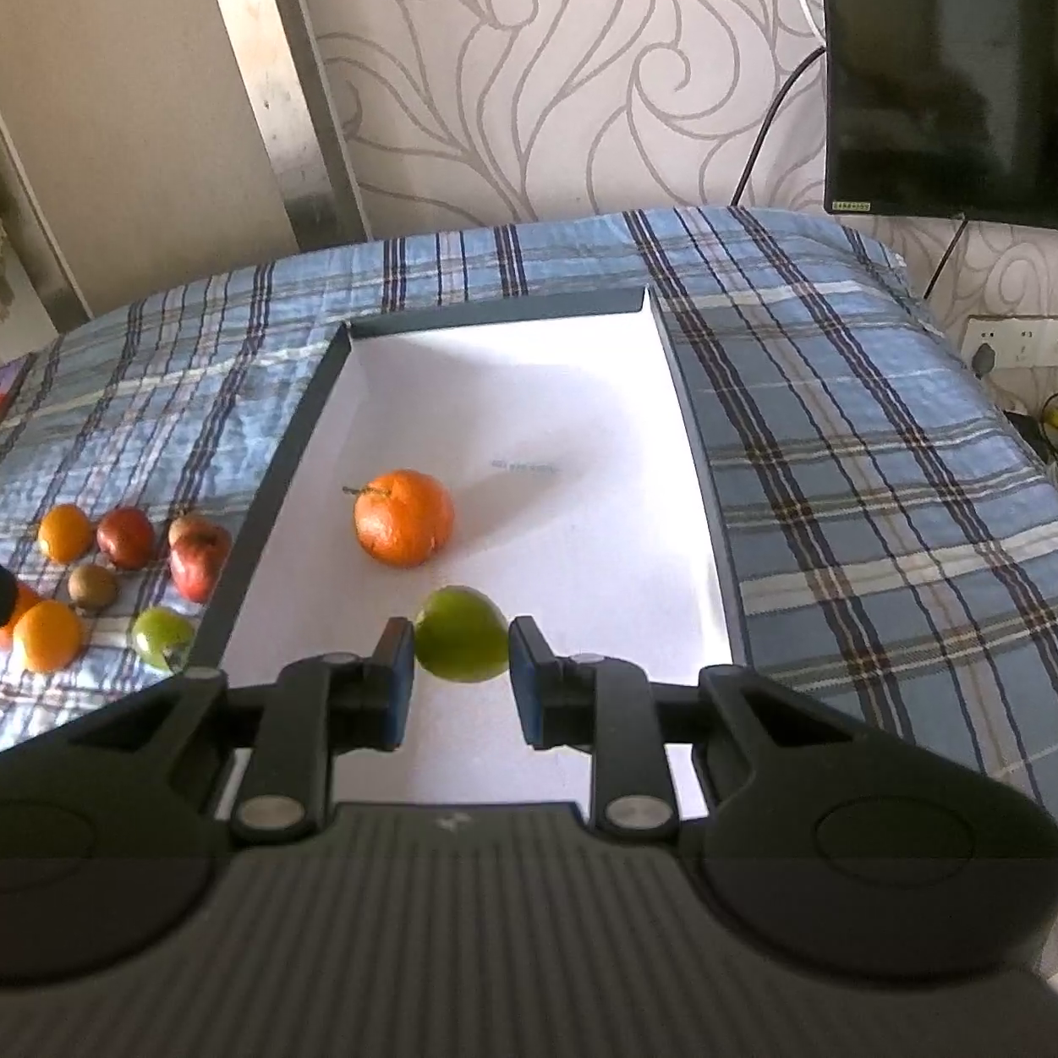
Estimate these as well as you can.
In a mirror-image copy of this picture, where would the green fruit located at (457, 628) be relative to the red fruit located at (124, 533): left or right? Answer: left
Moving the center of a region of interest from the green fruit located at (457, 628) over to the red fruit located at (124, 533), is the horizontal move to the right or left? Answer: left
